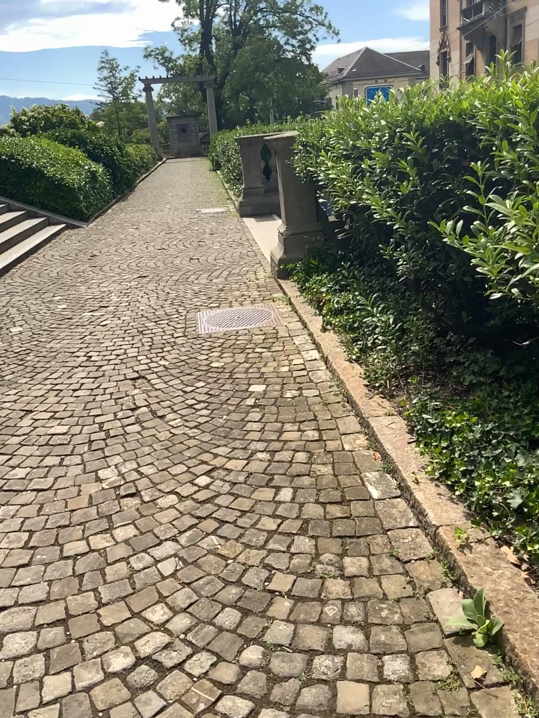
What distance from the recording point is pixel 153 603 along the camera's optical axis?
81.1 inches

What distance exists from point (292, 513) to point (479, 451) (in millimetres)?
773

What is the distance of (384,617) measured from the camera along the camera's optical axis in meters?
1.92

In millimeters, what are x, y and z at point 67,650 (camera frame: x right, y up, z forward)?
(-603, -871, 1888)

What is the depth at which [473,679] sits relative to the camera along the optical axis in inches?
65.1

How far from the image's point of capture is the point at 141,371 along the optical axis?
419cm

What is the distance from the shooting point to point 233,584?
6.96ft

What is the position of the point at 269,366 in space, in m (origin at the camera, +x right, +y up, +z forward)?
(0.00, -0.05, 4.11)

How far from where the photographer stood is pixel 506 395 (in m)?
2.83

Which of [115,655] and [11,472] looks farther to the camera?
[11,472]

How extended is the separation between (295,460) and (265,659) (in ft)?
3.82

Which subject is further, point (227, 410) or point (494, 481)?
point (227, 410)

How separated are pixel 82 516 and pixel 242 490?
2.17 feet

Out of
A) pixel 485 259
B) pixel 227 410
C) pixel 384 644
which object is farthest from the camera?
pixel 227 410

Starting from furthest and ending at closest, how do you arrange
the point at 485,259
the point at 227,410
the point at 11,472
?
the point at 227,410 → the point at 11,472 → the point at 485,259

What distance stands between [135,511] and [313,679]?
1.12 meters

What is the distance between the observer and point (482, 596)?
1.87 metres

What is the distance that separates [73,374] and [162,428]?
4.06ft

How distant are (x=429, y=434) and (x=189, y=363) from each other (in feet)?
6.70

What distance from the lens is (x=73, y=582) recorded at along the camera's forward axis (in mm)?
2183

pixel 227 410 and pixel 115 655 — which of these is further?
pixel 227 410

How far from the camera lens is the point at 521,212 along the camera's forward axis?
1.82 meters

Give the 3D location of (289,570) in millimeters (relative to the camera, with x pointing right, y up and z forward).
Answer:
(70, -726, 2169)
